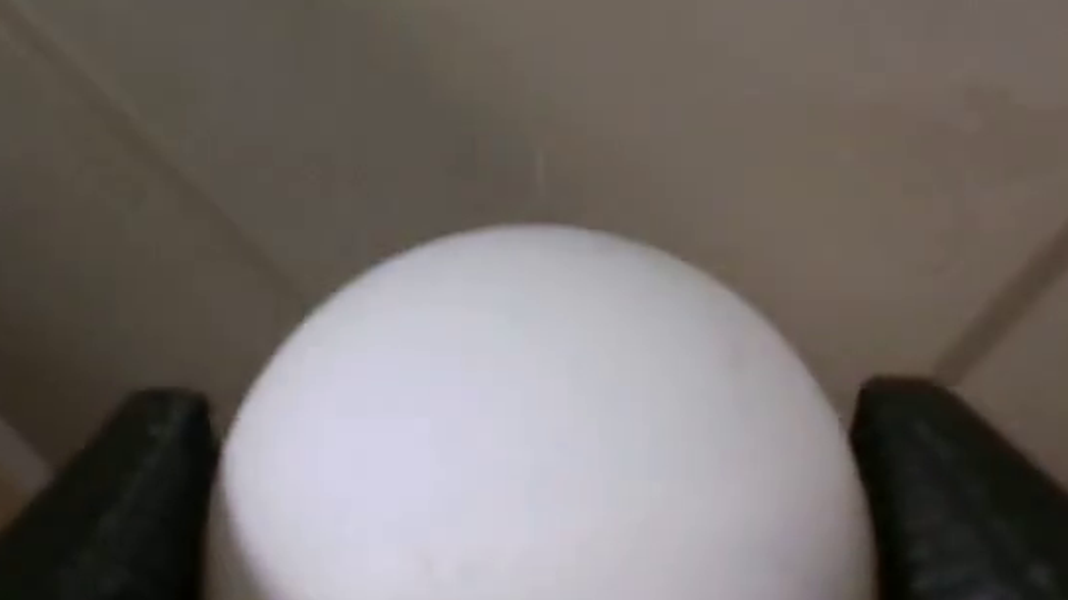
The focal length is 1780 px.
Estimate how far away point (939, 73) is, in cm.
17.8
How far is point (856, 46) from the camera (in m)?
0.178
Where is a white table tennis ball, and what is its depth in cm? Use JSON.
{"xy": [548, 548], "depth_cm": 9.5}
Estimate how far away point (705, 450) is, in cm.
9.9
